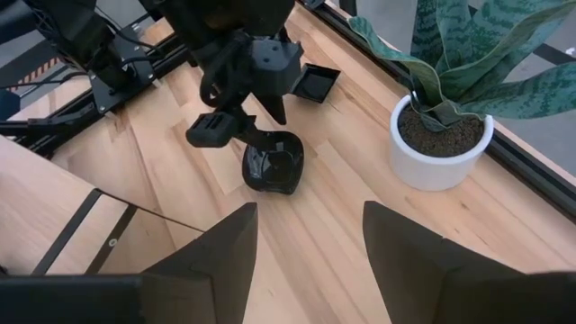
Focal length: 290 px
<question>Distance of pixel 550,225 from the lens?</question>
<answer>Maybe 29.0 centimetres.</answer>
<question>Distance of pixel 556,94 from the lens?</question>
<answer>Maybe 17.7 centimetres.</answer>
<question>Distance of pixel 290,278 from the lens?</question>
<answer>Maybe 33.5 centimetres.</answer>
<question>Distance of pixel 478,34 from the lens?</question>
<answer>Maybe 22.6 centimetres.</answer>
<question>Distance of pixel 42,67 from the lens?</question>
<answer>Maybe 231.0 centimetres.</answer>
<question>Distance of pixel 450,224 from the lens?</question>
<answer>Maybe 31.5 centimetres.</answer>
